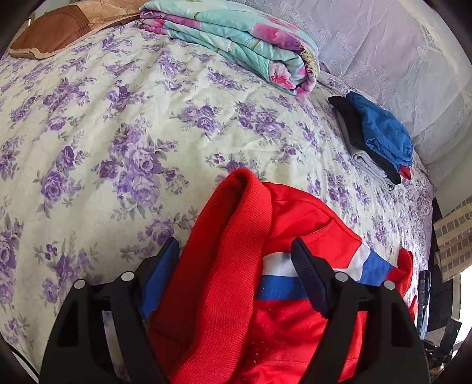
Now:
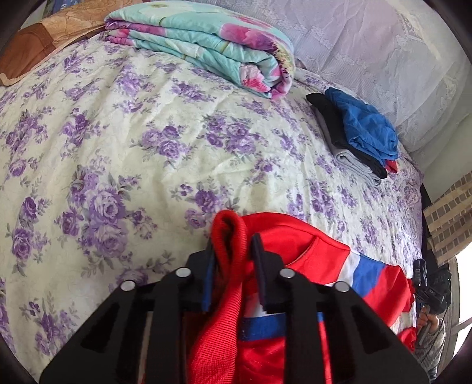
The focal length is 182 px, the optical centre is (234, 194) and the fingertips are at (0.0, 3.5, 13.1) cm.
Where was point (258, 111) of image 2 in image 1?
[284, 105]
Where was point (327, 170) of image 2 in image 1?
[344, 166]
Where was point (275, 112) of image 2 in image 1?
[299, 108]
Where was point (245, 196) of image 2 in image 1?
[271, 172]
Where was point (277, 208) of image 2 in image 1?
[298, 186]
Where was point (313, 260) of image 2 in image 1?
[328, 240]
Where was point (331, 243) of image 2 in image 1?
[345, 229]
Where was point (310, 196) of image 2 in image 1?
[327, 185]
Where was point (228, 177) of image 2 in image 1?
[256, 153]
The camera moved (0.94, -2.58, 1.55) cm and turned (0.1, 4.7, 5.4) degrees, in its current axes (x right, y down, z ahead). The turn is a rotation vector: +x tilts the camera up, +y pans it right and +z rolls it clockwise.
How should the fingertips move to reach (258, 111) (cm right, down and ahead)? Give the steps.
Match in image 1: (284, 105)
Lens distortion: too large to triangulate
Depth by eye ≈ 24.5 cm
Right of the camera ≈ 3.5 cm
Down from the camera ≈ -12.0 cm
Offset = (right, down, depth) - fingertips = (3.5, -12.0, 24.5) - (0.0, 3.5, 13.1) = (3.5, -15.5, 11.4) cm
If I closed now, would that point be between the fingertips? no
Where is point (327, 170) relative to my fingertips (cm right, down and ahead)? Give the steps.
Match in image 1: (344, 166)
Lens distortion: too large to triangulate
Depth by eye ≈ 28.9 cm
Right of the camera ≈ 16.5 cm
Down from the camera ≈ -4.2 cm
Offset = (right, down, depth) - fingertips = (16.5, -4.2, 28.9) - (0.0, 3.5, 13.1) = (16.5, -7.7, 15.8) cm
If I closed now, would that point be between the fingertips? no
